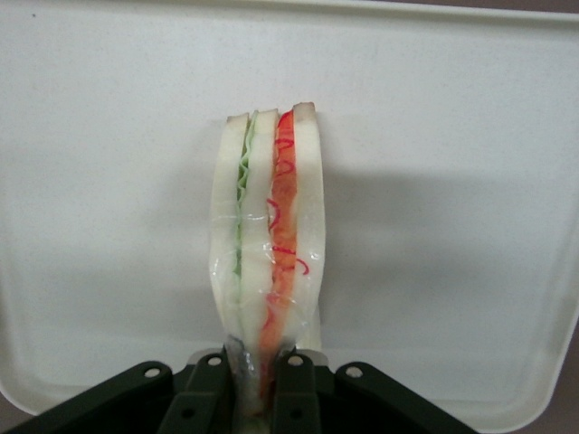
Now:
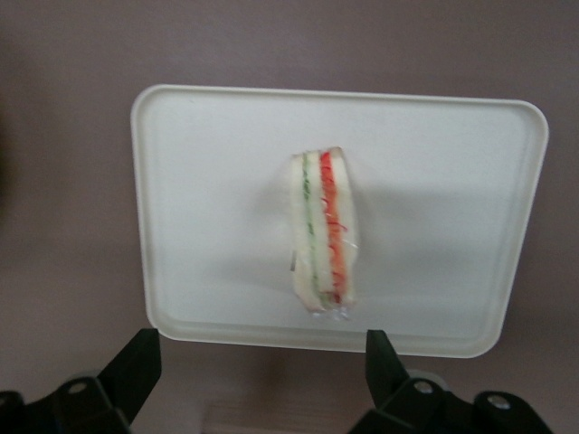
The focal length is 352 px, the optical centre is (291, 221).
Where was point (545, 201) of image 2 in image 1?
out of view
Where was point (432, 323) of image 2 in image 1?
[447, 381]
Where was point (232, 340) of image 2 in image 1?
hidden
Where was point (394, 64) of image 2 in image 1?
out of view
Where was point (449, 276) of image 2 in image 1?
[475, 313]
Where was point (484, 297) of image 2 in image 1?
[527, 343]
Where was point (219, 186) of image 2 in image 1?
[100, 171]
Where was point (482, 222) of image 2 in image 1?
[531, 230]
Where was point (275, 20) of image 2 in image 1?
out of view
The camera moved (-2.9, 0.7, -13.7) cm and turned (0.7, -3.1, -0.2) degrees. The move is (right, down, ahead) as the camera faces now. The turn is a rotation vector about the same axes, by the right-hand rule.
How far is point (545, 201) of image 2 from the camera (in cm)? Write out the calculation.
In image 1: out of view, so can't triangulate
Depth by eye ≈ 33.4 cm
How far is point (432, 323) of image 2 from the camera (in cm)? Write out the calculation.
In image 1: (447, 381)
Lens distortion: small
Without the rotation = (447, 381) rotated by (-0.7, 3.1, 0.2) degrees = (471, 391)
Disparity in y = 391 - 323 = 68 px
Pixels from centre = 391 - 221 = 170 px
Depth = (focal length × move down - pixels from centre × move ahead) / disparity = (352 × 0.7 - 170 × (-13.7)) / 68 = (246.4 - (-2329)) / 68 = 2575.4 / 68 = 37.9 cm
